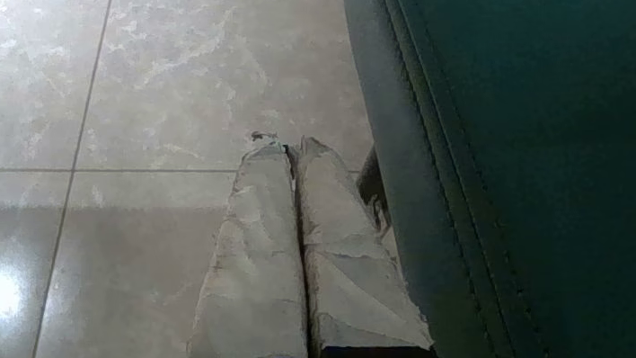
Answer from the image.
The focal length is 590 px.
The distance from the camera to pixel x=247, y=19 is 116 centimeters.
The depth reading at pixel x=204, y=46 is 109 centimeters.
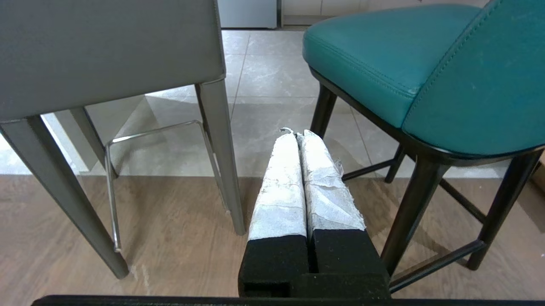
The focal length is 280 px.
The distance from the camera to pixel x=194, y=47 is 47 centimeters.
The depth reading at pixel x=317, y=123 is 65 centimeters.
